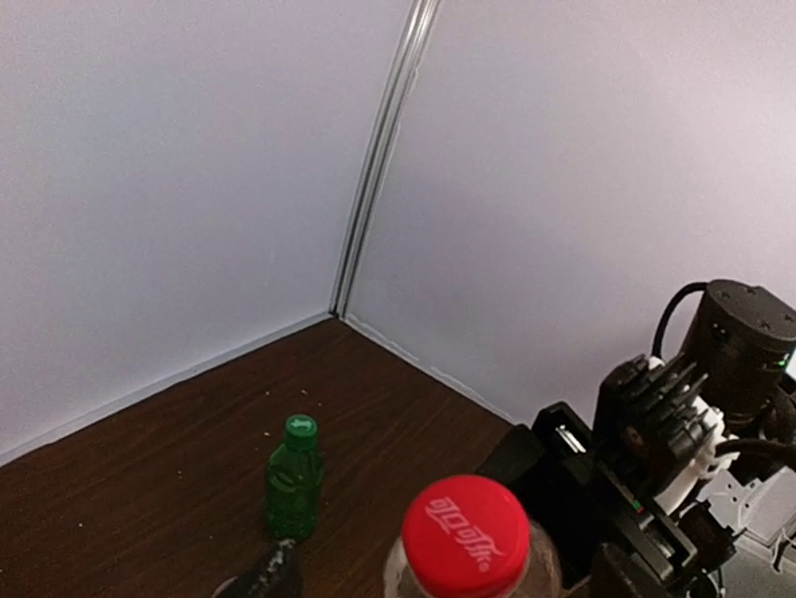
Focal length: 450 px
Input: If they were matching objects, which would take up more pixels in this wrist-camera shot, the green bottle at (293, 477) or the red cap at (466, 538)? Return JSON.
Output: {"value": "the red cap"}
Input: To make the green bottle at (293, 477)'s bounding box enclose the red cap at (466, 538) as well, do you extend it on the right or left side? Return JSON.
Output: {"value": "right"}
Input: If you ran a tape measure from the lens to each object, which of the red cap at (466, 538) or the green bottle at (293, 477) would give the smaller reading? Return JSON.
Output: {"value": "the red cap"}
